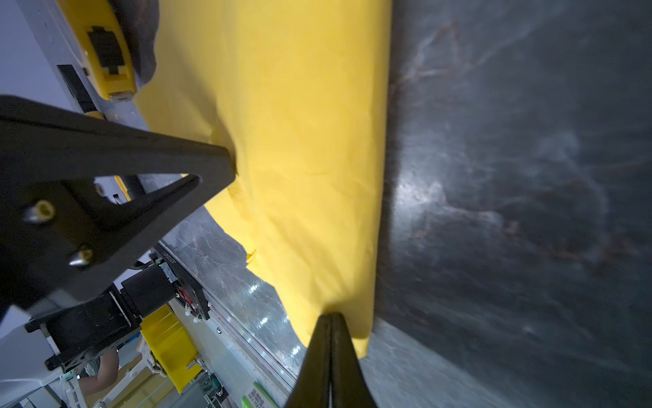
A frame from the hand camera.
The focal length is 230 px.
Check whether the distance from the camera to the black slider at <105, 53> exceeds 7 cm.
Yes.

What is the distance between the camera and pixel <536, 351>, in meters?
0.062 m.

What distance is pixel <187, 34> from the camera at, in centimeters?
9.5 cm.

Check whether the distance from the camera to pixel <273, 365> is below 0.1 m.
No.

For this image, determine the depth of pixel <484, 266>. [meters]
0.062 m.

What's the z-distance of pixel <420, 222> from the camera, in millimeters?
68 mm.

